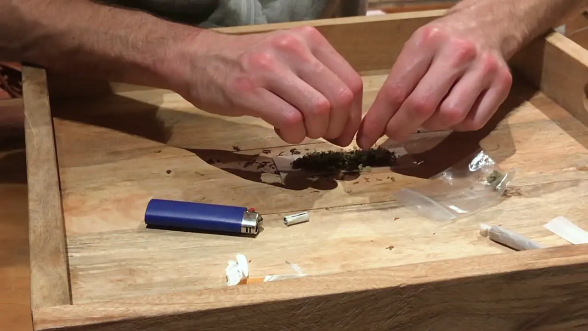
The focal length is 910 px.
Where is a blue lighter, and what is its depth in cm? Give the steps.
Position in the image: (202, 217)
Endpoints: (146, 212), (261, 221)
Apparent size = sqrt((261 - 146)^2 + (221 - 212)^2) = 115 px
Real size: about 7.8 cm
Depth = focal length * real size / apparent size = 910 * 7.8 / 115 = 61.7 cm
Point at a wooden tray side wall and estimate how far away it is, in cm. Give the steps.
Position in the image: (43, 198)
Endpoints: (35, 67), (50, 306)
Apparent size = sqrt((50 - 35)^2 + (306 - 67)^2) = 239 px
Real size: about 15.1 cm
Depth = focal length * real size / apparent size = 910 * 15.1 / 239 = 57.5 cm
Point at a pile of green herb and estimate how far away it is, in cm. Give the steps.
Position in the image: (345, 160)
Endpoints: (292, 163), (396, 156)
Apparent size = sqrt((396 - 292)^2 + (163 - 156)^2) = 104 px
Real size: about 7.9 cm
Depth = focal length * real size / apparent size = 910 * 7.9 / 104 = 69.1 cm
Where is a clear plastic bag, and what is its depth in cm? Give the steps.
Position in the image: (457, 190)
Endpoints: (405, 206), (515, 169)
Apparent size = sqrt((515 - 405)^2 + (206 - 169)^2) = 116 px
Real size: about 8.4 cm
Depth = focal length * real size / apparent size = 910 * 8.4 / 116 = 65.9 cm
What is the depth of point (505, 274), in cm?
52.0
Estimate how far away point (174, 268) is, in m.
0.586
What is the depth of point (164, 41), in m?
0.728
